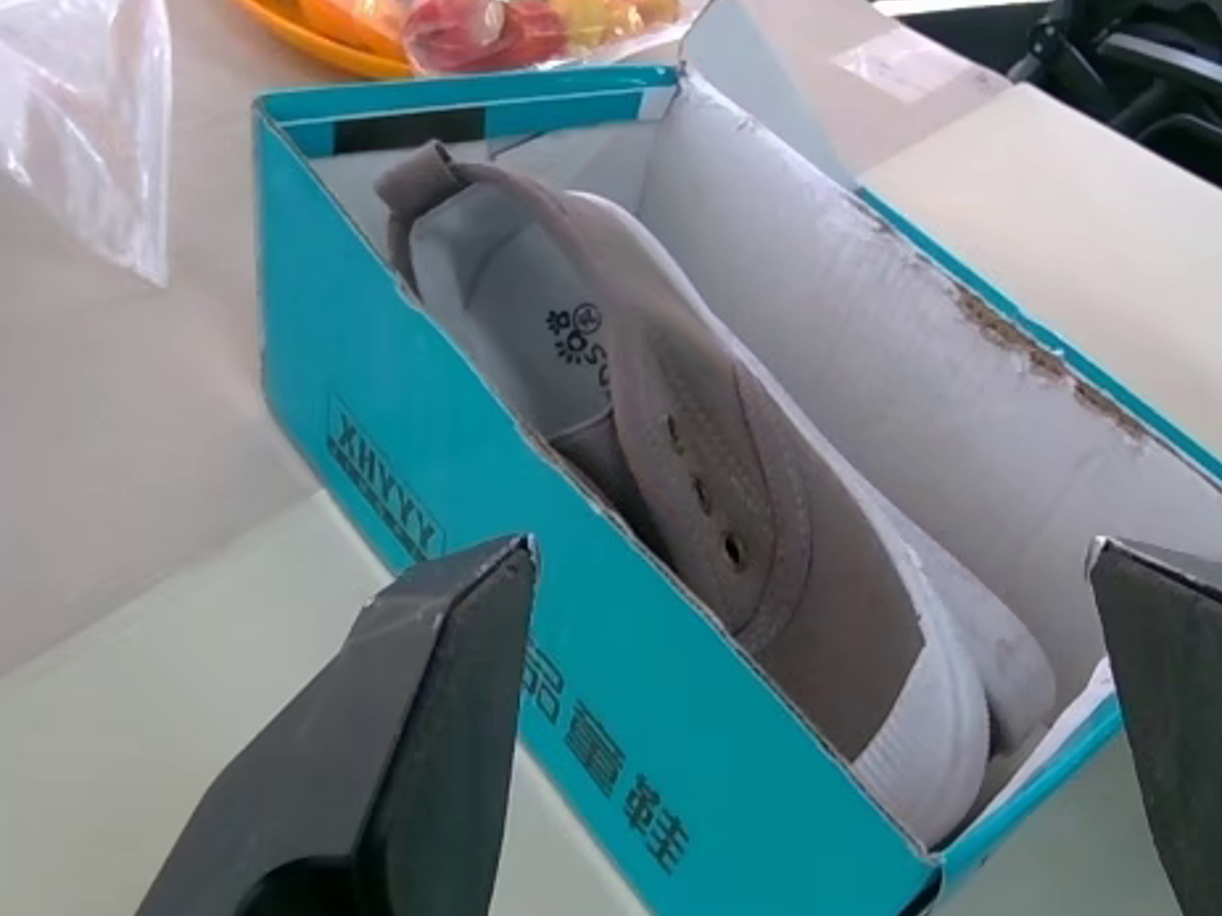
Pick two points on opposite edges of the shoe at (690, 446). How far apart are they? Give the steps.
Physical size: about 17.2 cm
Opposite edges: (427, 145), (980, 777)
Size in pixels = sqrt((980 - 427)^2 + (777 - 145)^2) = 840 px
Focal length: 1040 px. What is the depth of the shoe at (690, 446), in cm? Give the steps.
Depth = focal length * physical size / size in pixels = 1040 * 17.2 / 840 = 21.3 cm
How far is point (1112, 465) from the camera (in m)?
0.247
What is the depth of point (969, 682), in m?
0.202
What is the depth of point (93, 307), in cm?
30.1
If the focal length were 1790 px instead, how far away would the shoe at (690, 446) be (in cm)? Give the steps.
Depth = focal length * physical size / size in pixels = 1790 * 17.2 / 840 = 36.7 cm
